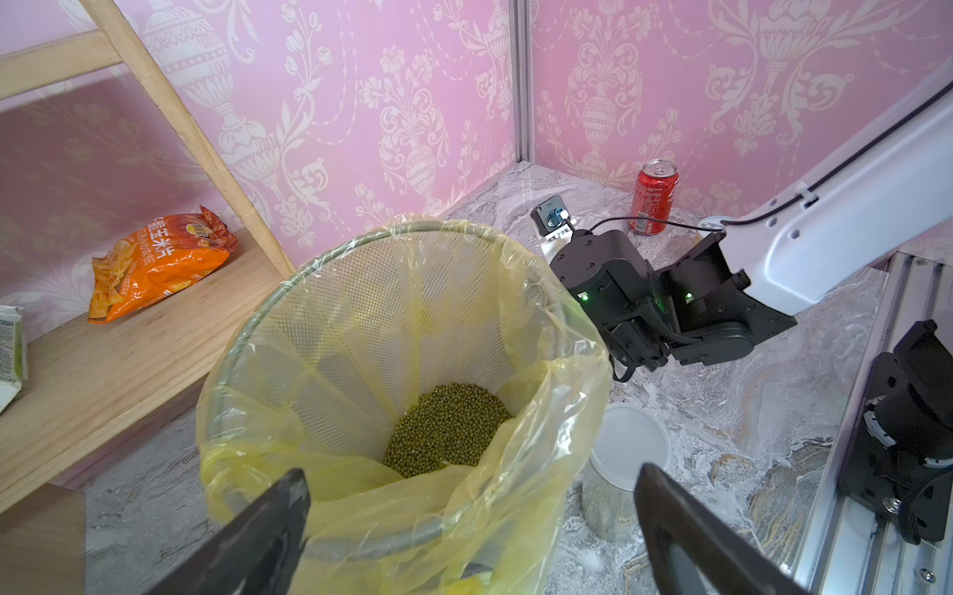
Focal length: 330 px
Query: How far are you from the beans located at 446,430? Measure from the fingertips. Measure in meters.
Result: 0.348
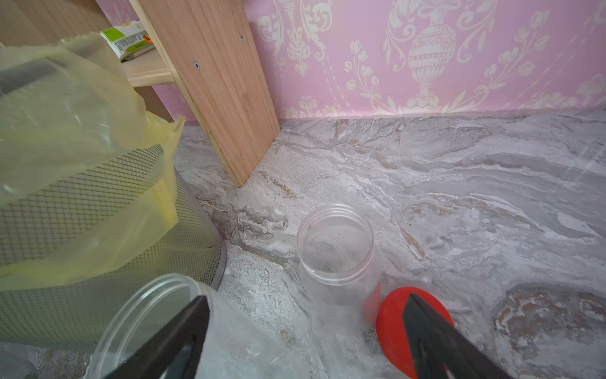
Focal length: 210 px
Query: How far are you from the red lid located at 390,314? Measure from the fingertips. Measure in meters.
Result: 0.158
